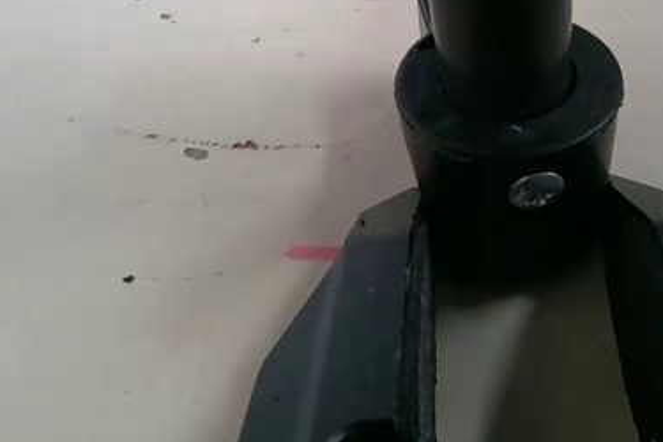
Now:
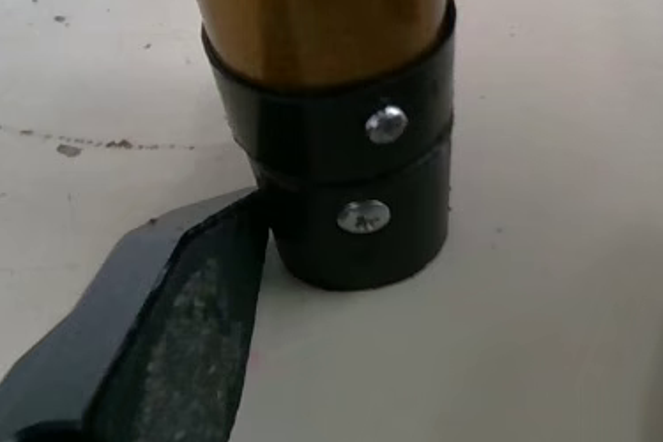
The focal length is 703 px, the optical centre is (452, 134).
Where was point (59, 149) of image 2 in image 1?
[186, 152]
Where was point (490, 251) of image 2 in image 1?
hidden
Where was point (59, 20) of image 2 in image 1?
[165, 17]
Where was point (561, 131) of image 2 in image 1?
out of view
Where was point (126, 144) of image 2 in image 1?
[251, 144]
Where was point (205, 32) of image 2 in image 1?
moved
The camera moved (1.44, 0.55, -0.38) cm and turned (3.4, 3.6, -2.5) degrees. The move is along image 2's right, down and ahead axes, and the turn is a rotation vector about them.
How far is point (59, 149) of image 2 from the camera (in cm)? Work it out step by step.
Match in image 1: (186, 152)
Lens distortion: small
Without the rotation = (186, 152) rotated by (-3.4, -3.6, 2.5) degrees = (132, 182)
Disparity in x = 132 − 59 = 73 px
Pixels from centre = 132 − 452 = -320 px
Depth = (focal length × move right − pixels from centre × move ahead) ÷ disparity = (703 × 1.44 − (-320) × (-0.38)) ÷ 73 = (1012.32 − 121.6) ÷ 73 = 890.72 ÷ 73 = 12.2 cm
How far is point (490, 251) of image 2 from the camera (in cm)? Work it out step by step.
Match in image 1: hidden, so can't triangulate
Depth ≈ 10.7 cm
